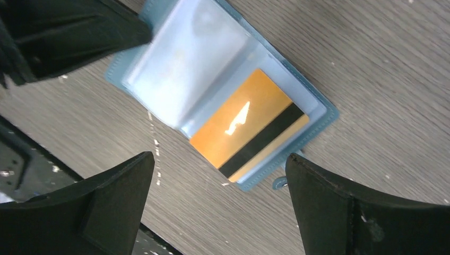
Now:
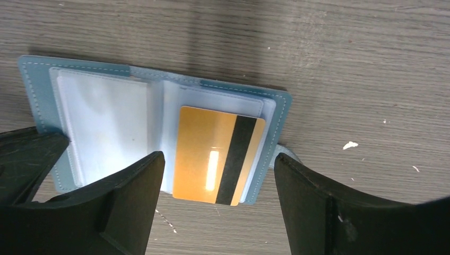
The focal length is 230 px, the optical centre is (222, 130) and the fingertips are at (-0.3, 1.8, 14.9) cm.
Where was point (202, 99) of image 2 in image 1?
[277, 72]
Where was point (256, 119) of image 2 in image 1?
[303, 114]
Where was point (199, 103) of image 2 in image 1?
[272, 74]
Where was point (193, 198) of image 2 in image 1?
[203, 152]
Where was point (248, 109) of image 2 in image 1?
[303, 102]
